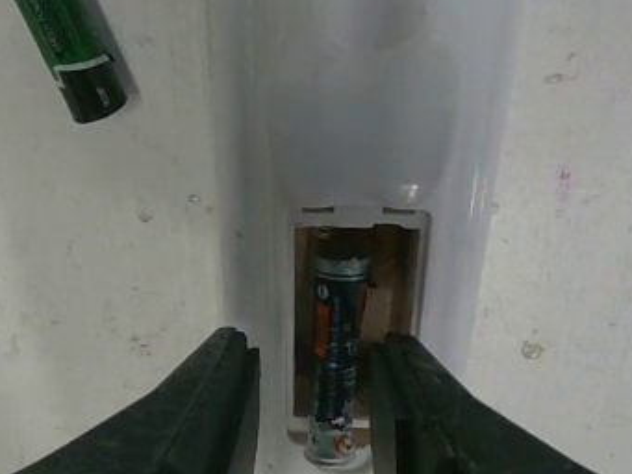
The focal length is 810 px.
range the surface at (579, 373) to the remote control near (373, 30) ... 0.105 meters
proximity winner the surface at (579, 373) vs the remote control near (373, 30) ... the remote control near (373, 30)
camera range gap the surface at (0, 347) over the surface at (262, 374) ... 0.025 meters
